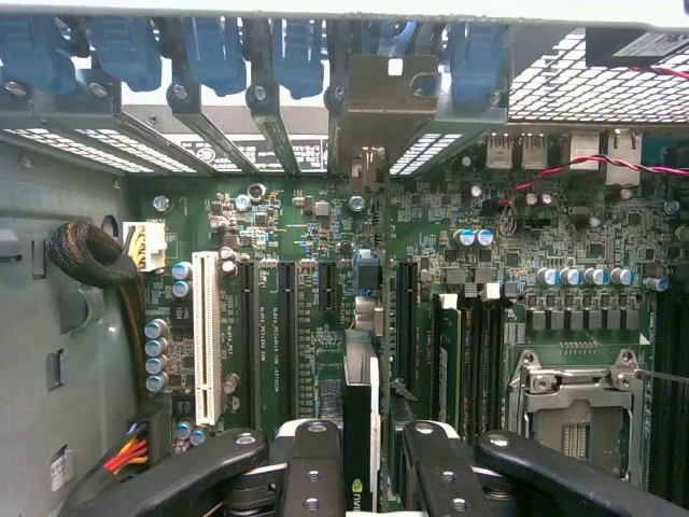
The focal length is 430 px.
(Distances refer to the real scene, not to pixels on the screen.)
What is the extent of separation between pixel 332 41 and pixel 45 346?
0.146m

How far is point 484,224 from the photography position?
0.223m

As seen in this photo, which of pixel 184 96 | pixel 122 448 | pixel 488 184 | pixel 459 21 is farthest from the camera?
pixel 488 184

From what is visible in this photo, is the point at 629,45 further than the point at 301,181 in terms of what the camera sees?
No

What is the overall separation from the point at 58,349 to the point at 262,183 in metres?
0.115

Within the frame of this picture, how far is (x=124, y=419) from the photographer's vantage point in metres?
0.210

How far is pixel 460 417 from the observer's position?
0.224 meters

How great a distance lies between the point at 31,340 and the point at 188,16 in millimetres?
133

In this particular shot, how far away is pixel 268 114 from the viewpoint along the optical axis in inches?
4.39

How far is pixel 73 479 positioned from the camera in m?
0.170

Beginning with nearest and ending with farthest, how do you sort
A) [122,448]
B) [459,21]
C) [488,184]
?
[459,21] < [122,448] < [488,184]

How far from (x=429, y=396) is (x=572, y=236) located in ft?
0.377

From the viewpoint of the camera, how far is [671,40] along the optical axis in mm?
82

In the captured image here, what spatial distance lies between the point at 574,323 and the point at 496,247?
0.059 m

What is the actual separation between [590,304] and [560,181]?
0.068 m

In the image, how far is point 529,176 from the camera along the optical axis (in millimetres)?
219

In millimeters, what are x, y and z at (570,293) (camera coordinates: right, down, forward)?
(122, 16, 226)

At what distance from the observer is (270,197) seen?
0.218m

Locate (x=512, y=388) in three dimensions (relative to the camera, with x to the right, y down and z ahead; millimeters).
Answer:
(91, 67, 226)

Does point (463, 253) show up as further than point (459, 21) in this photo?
Yes

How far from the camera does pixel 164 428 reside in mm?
209

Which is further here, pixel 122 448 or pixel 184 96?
pixel 122 448

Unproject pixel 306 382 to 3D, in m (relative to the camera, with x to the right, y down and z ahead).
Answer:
(-0.020, 0.063, 0.224)
